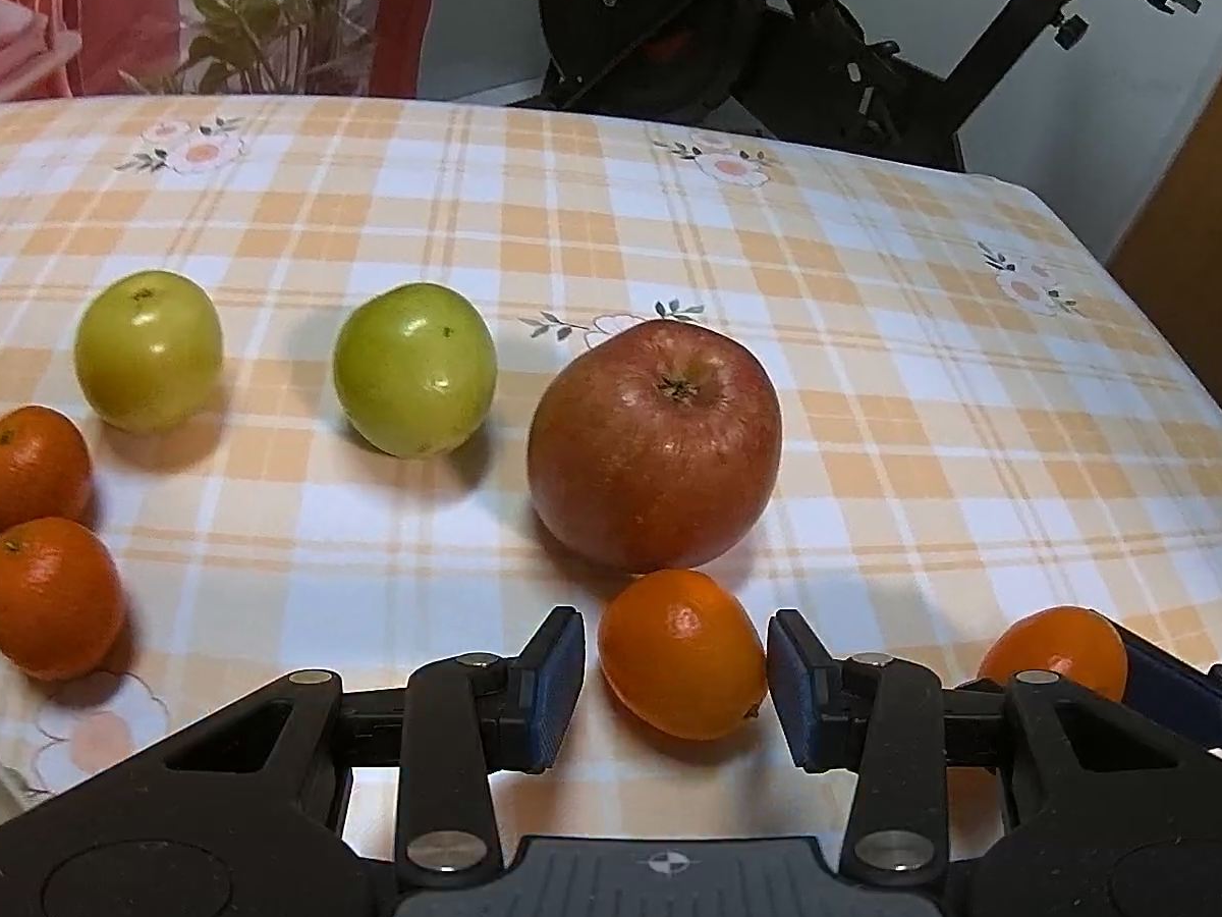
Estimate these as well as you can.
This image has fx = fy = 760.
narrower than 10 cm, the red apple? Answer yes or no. Yes
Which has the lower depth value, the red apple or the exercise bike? The red apple
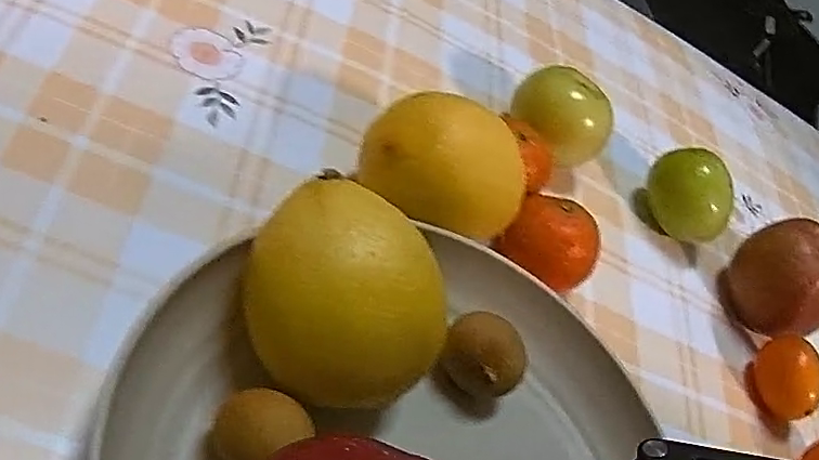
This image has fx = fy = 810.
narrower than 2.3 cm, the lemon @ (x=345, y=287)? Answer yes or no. No
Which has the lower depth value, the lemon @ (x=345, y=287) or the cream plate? The lemon
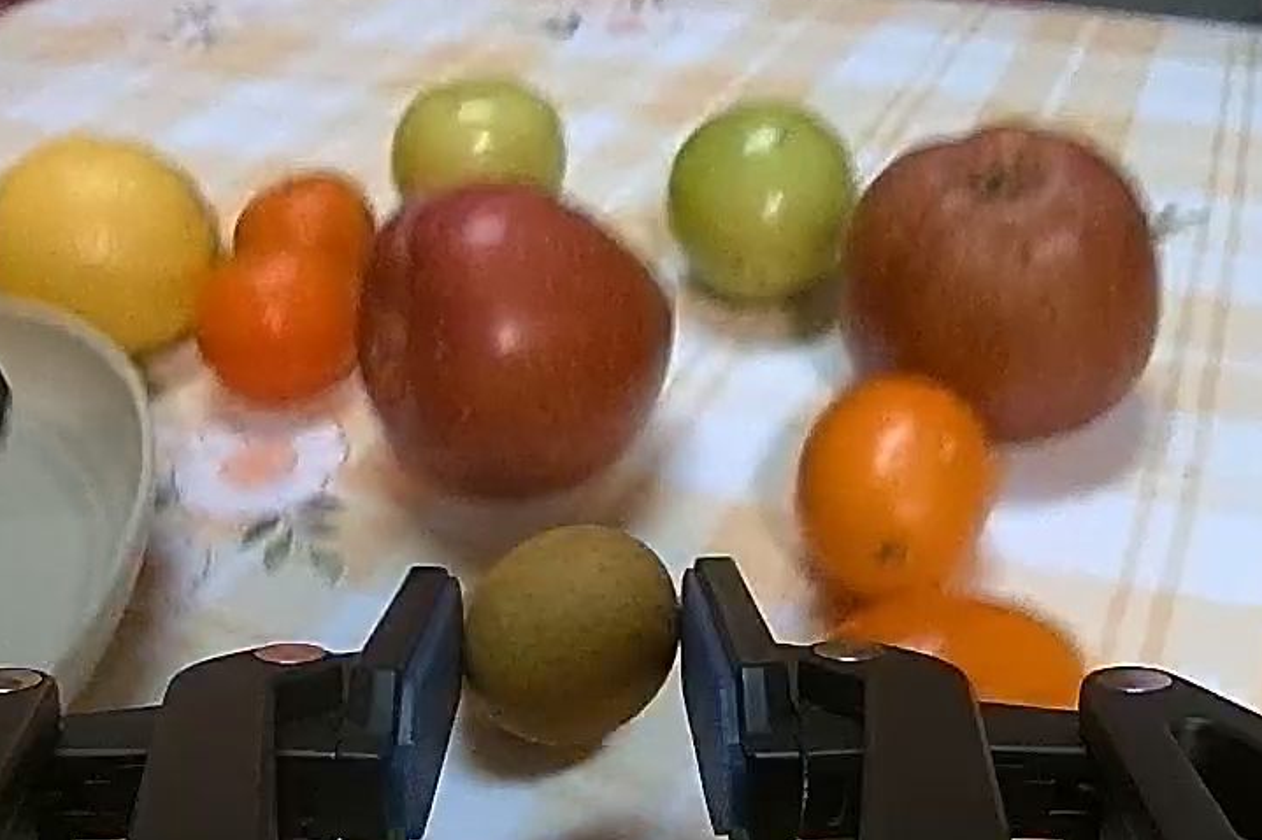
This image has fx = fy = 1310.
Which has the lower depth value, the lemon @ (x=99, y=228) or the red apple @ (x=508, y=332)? The red apple
